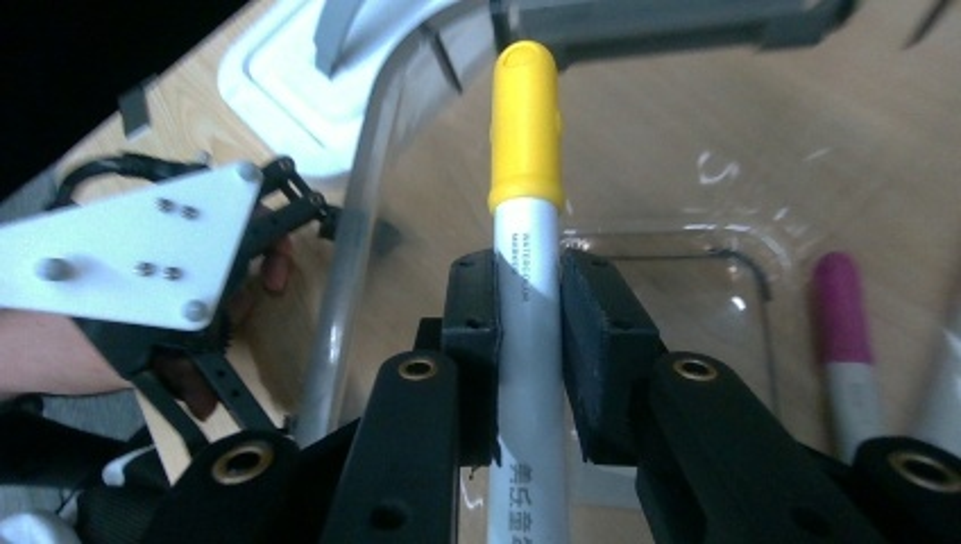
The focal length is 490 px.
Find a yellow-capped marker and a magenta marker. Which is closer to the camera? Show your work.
Yellow-capped marker: pixel (524, 123), depth ~ 12.3 cm
Magenta marker: pixel (842, 323), depth ~ 19.2 cm
Comparison: 12.3 < 19.2
Closer: yellow-capped marker
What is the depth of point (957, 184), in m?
0.213
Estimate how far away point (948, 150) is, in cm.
21.9
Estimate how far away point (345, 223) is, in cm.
12.6
